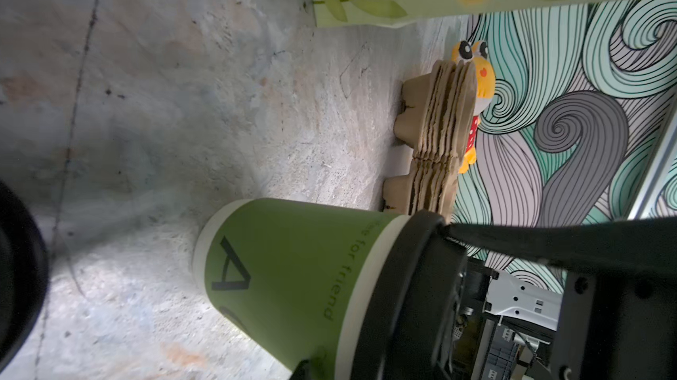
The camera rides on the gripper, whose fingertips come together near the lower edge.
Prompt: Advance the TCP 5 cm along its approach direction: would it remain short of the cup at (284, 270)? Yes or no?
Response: No.

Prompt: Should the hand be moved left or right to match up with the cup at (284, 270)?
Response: Left.

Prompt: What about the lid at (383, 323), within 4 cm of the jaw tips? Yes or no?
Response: Yes.

